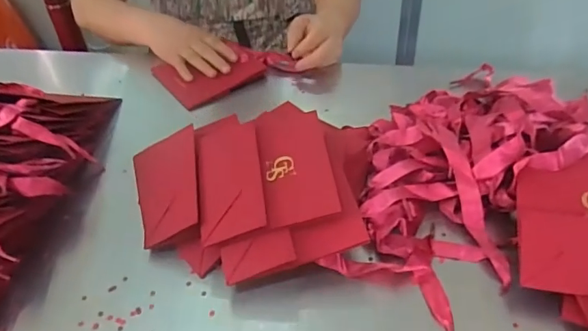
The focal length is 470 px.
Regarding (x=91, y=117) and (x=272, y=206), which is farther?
(x=91, y=117)

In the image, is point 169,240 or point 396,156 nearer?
point 169,240

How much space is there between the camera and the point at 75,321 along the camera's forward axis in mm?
437

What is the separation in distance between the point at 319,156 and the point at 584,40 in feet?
4.267

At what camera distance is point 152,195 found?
0.525 metres

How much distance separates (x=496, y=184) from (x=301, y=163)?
0.202 meters

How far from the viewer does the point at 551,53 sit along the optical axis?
1.472m

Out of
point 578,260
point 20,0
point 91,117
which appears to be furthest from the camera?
point 20,0

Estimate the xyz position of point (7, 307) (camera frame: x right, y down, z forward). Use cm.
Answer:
(-28.5, 14.1, 46.7)

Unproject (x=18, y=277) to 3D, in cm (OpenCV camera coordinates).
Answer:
(-28.2, 11.5, 48.0)

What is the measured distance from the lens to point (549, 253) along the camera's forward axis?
416 mm

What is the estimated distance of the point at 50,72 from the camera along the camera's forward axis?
5.174ft

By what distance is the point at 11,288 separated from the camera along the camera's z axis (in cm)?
47.1

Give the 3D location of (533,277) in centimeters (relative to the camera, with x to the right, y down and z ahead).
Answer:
(20.9, 9.8, 41.0)

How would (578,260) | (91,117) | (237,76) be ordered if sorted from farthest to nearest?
(237,76)
(91,117)
(578,260)

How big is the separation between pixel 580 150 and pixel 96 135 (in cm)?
59.6

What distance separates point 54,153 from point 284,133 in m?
0.283

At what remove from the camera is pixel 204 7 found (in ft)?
3.248

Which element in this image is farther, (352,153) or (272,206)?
(352,153)

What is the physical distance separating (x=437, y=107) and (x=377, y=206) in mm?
189

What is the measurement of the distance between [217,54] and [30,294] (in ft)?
1.411

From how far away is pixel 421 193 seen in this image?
0.494m

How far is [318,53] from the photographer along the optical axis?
2.331 feet
